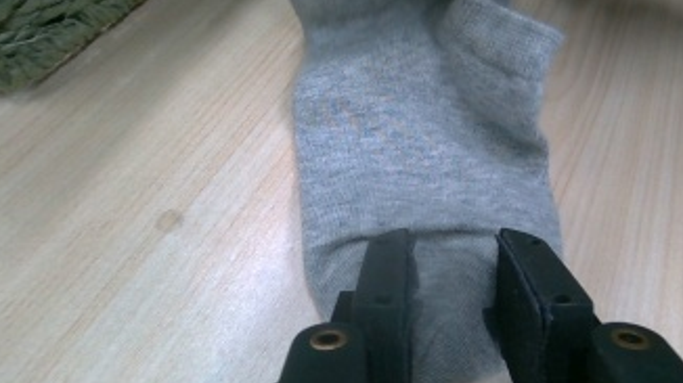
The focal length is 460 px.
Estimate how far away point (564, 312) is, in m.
0.07
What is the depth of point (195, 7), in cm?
14.4
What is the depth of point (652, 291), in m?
0.13
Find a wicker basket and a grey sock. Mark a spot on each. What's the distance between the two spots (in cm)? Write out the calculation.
Wicker basket: at (32, 24), depth ≈ 11.1 cm
Grey sock: at (422, 145), depth ≈ 12.0 cm
Offset across the image ≈ 10.0 cm
Depth offset = 12.0 - 11.1 = 0.9 cm
Distance = √(offset across the image² + depth offset²) = √(10.0² + 0.9²) = 10.0 cm
